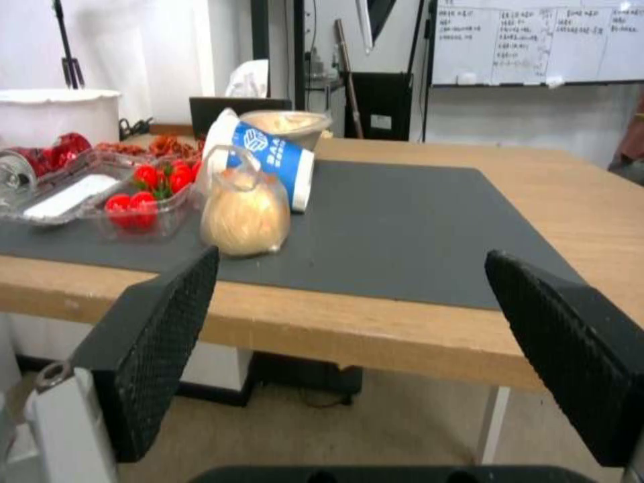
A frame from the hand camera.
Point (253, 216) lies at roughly 0.3 m from the camera.
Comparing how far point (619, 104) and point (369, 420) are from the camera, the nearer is point (369, 420).
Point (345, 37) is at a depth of 2.5 m.
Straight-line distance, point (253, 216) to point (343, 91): 2.5 m.
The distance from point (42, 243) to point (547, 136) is 3.2 m.
